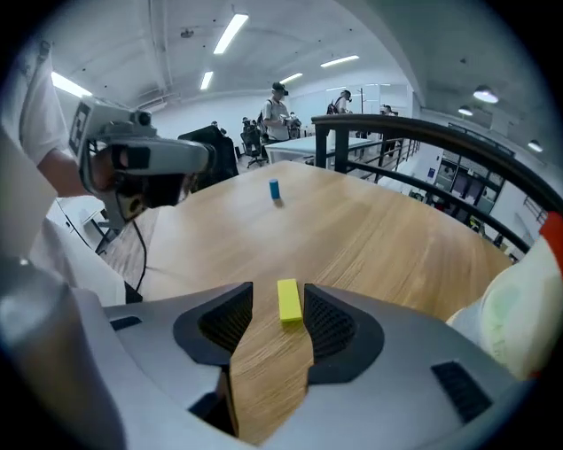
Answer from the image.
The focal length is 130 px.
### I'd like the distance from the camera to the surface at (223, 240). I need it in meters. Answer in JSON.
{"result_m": 0.320}

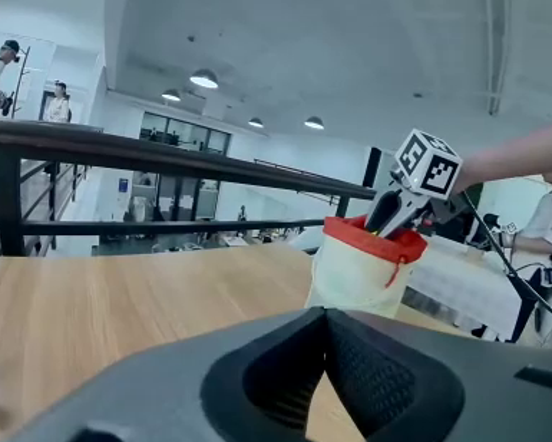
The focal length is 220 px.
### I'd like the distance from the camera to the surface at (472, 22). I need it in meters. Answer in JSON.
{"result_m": 1.345}

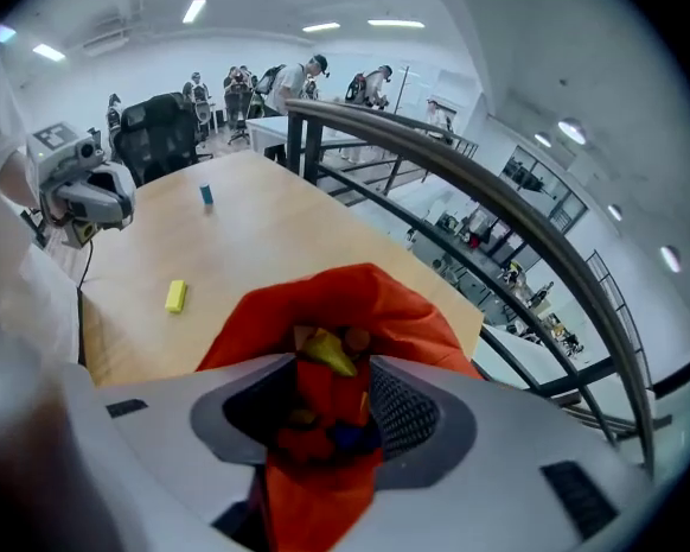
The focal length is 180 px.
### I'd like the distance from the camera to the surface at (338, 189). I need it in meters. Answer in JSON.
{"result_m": 1.288}

